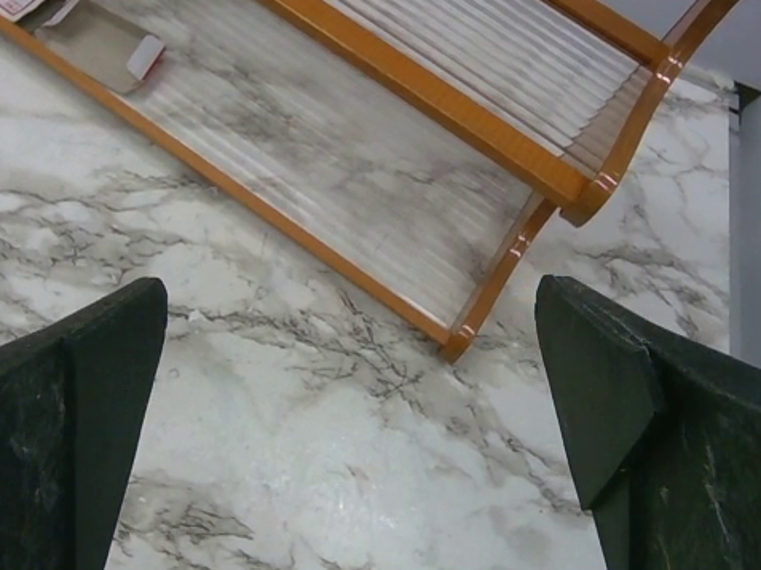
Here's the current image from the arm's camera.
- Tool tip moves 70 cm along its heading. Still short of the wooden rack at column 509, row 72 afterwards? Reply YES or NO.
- NO.
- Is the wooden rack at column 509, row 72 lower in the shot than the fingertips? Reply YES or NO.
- NO.
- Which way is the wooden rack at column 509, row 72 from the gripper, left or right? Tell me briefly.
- Looks like right.
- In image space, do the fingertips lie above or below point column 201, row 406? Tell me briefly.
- In the shot, the fingertips are above point column 201, row 406.
